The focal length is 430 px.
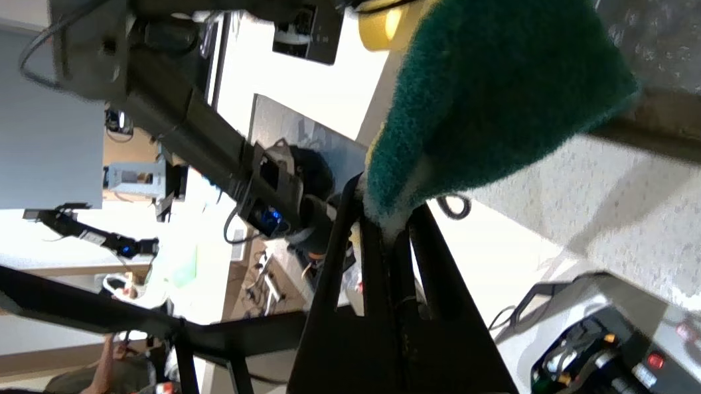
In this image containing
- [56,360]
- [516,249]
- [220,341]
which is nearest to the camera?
[220,341]

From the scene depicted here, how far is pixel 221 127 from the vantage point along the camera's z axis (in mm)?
502

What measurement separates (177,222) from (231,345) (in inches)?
62.46

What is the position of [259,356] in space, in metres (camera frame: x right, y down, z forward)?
(-0.069, 0.123, 0.325)

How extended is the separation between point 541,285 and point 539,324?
0.096 metres

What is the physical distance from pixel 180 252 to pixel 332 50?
114.2cm

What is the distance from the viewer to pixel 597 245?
0.367 m

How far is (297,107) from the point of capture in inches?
34.52

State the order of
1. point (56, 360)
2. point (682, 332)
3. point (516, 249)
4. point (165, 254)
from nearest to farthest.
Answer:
point (682, 332) → point (516, 249) → point (165, 254) → point (56, 360)

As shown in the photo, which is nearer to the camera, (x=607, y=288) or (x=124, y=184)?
(x=607, y=288)

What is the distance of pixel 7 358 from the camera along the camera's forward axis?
3093 mm

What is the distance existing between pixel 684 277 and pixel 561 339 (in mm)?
796

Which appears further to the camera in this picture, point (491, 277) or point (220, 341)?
point (491, 277)

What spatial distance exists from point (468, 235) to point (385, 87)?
910mm

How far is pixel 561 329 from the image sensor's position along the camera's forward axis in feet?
3.314

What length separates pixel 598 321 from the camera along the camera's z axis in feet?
3.085

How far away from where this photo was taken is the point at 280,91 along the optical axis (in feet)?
3.109

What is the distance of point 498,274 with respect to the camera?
1303 millimetres

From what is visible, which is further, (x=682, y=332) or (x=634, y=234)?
(x=682, y=332)

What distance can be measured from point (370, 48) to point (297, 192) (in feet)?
0.751

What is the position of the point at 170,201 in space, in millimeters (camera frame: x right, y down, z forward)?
(-830, 22, 1957)

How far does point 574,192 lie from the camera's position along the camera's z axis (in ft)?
1.257

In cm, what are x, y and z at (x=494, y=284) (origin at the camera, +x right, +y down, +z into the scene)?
(44.0, 26.5, 130.3)
